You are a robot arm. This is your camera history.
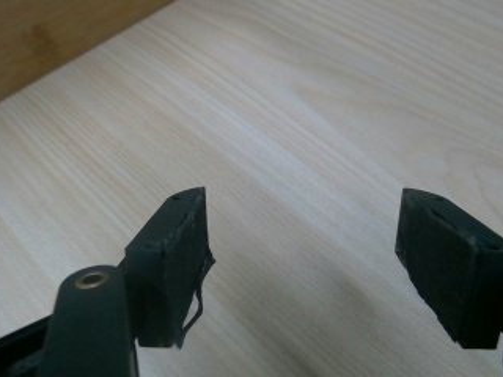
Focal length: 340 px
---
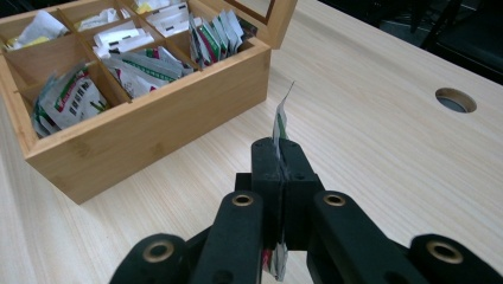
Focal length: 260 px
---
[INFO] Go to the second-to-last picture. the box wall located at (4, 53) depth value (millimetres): 165
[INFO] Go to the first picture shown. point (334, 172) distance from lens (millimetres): 146
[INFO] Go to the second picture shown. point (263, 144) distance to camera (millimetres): 108
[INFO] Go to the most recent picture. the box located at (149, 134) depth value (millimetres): 234
